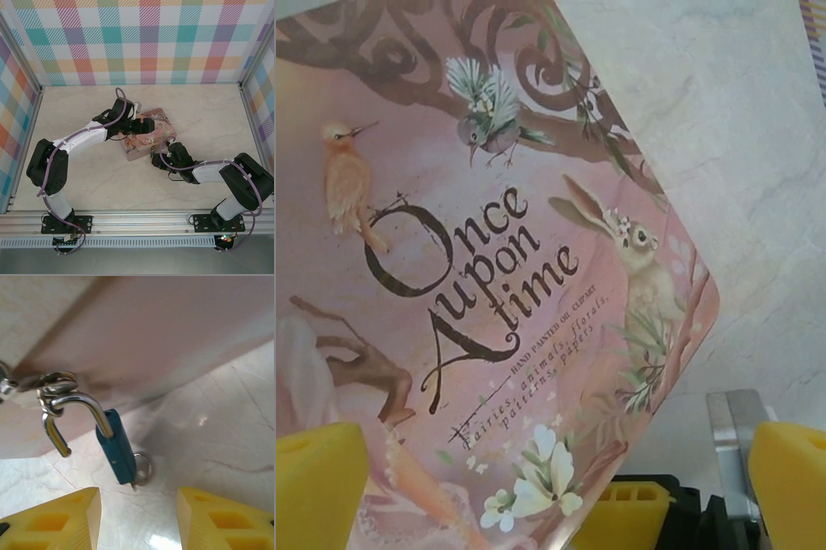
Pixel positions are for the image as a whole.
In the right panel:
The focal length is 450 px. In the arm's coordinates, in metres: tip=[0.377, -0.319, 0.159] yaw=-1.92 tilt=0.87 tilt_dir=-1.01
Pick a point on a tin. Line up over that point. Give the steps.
Tin: at (481, 229)
Spot straight below the gripper: (454, 423)
Gap right in the image ≈ 0.006 m
Gap up in the image ≈ 0.061 m
Image right, in the arm's axes = (cos(yaw), sin(yaw)) = (cos(-1.92), sin(-1.92)) = (-0.342, -0.940)
Image up, in the arm's axes = (-sin(yaw), cos(yaw)) = (0.940, -0.342)
Move = gap right * image right + gap up * image up = 0.006 * (-0.342, -0.940) + 0.061 * (0.940, -0.342) = (0.055, -0.027) m
New position = tip + move = (0.377, -0.319) + (0.055, -0.027) = (0.432, -0.346) m
Distance to move = sqrt(0.055^2 + (-0.027)^2) = 0.061 m
Lined up to begin with (within 0.02 m)? 0.061 >= 0.02, so no
